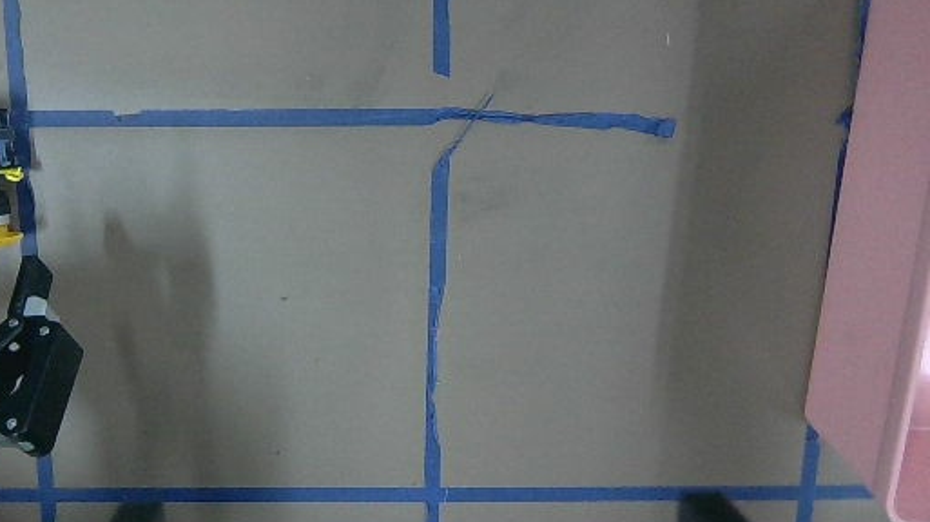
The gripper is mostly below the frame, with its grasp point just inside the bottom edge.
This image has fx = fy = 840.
Relative to my gripper, is the pink bin at pixel x=867, y=405 on the left or the right? Reply in plain English. -> I'd say right.
Distance from the jaw tips to the pink bin at pixel x=867, y=405 along the approach axis? Reply in plain English. -> 279 millimetres or so.
